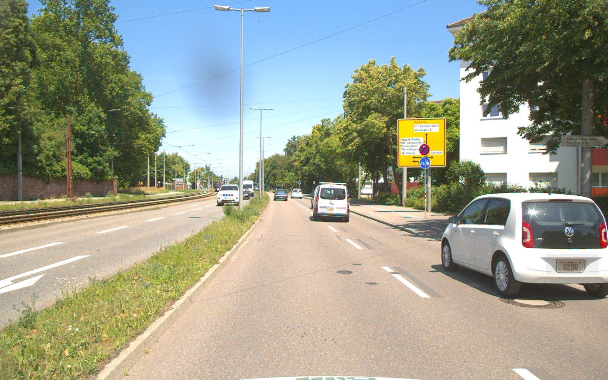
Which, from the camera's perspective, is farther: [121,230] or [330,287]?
[121,230]

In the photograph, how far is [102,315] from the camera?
16.0 feet

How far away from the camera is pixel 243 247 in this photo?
1281 cm

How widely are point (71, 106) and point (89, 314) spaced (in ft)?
212

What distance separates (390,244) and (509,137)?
29.2 m

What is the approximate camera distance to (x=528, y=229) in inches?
275

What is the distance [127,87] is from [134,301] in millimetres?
66205

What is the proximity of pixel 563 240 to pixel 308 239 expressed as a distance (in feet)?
29.5

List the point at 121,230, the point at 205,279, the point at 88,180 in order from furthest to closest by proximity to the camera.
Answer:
the point at 88,180, the point at 121,230, the point at 205,279

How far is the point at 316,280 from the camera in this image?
8.34 meters

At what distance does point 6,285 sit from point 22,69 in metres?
40.1

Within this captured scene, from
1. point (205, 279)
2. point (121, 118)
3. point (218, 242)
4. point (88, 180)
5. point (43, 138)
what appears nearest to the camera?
point (205, 279)

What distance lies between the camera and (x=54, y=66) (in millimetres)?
60764

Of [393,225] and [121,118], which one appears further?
[121,118]

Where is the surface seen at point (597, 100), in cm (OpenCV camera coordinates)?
(1030, -295, 1827)

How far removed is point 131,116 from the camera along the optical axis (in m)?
71.2

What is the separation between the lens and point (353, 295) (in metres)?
7.18

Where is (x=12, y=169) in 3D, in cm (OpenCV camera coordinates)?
(-2454, -136, 4235)

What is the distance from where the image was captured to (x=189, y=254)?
32.9 feet

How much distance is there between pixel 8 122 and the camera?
129 ft

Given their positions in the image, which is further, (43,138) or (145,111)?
(145,111)

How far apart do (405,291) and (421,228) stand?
12.8 metres

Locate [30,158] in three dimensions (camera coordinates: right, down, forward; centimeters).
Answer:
(-2417, -232, 4443)
